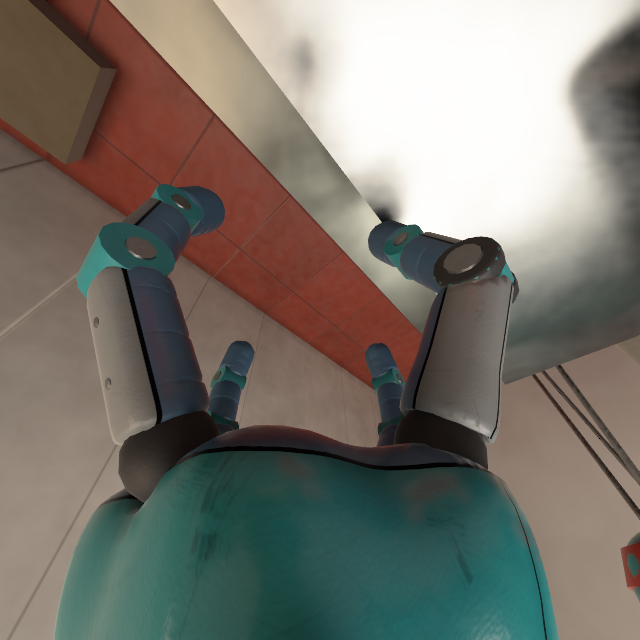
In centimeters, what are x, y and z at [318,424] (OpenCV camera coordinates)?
(-0.7, 47.1, 114.4)

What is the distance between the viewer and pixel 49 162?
2.699 ft

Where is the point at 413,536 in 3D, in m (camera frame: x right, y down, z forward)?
(0.011, 0.026, 0.030)

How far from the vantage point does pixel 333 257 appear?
3.500 feet

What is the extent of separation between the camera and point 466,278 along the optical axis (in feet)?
0.186

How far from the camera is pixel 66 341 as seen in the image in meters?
0.618

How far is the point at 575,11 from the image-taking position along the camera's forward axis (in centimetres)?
6.7

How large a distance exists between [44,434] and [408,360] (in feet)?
4.923

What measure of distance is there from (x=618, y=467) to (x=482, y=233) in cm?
178.5

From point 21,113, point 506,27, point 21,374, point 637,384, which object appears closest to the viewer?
point 506,27

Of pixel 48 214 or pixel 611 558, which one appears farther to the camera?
pixel 611 558

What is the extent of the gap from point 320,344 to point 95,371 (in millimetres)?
978

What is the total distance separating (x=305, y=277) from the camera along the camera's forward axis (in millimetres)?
1131

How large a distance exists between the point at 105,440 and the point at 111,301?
2.457 ft

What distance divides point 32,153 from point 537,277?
4.308 feet

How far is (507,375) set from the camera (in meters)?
0.178

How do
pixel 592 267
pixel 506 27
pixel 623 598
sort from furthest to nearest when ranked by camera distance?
pixel 623 598, pixel 592 267, pixel 506 27

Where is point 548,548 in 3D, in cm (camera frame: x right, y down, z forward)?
(103.8, 103.8, 115.4)

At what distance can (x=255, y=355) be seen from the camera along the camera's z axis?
3.516 ft

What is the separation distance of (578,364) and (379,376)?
1.934 m

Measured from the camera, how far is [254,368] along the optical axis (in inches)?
40.54

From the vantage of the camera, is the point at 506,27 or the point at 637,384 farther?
the point at 637,384

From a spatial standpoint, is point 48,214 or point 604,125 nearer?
point 604,125
